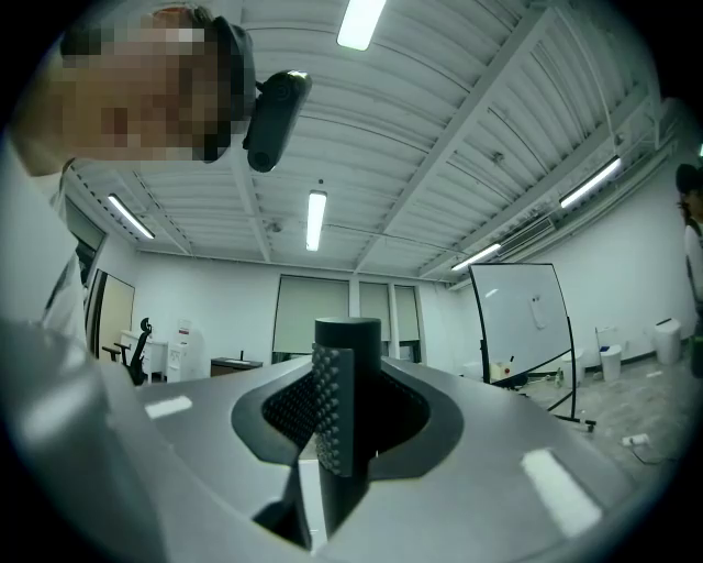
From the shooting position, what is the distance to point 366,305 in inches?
152.30

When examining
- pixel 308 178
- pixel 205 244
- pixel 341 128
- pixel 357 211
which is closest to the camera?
pixel 341 128

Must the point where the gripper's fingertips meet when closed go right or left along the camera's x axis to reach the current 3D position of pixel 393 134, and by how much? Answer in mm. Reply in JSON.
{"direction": "right", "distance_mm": 402}

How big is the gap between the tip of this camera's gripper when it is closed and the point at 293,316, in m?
3.577

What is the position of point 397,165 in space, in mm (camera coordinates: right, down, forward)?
(493, -1195, 1608)

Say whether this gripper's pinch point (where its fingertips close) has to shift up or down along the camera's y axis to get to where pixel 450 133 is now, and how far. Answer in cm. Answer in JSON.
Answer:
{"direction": "up", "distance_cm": 131.7}

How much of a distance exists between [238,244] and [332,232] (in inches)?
76.65

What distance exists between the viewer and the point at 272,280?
3.440 metres

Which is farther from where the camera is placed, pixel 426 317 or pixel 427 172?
pixel 426 317

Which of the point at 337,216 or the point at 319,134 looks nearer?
the point at 319,134

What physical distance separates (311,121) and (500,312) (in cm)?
222.3

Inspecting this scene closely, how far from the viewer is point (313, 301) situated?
359.2 centimetres

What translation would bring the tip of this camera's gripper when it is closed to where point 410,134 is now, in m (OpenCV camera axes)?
(0.563, -1.389, 1.162)

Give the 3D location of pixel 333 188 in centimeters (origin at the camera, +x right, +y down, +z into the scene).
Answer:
(-23.2, -105.3, 190.8)

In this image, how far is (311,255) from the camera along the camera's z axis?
347.3 centimetres

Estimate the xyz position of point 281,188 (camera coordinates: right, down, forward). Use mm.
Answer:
(-879, -1068, 1853)

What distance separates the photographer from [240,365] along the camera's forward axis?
213.5 centimetres

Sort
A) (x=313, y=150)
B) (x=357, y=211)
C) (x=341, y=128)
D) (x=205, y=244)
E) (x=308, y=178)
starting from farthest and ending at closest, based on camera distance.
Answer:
(x=205, y=244), (x=357, y=211), (x=308, y=178), (x=313, y=150), (x=341, y=128)

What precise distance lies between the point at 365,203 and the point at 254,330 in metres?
3.099

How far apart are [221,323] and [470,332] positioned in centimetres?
601.2

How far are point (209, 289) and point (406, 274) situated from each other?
462.5 centimetres

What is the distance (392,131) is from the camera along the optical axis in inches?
49.37

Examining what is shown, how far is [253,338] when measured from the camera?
114.48 inches

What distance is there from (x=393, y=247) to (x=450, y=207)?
131.9 centimetres

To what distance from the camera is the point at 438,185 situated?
5.925ft

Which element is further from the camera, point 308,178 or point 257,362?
point 257,362

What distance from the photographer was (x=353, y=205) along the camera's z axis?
2.173m
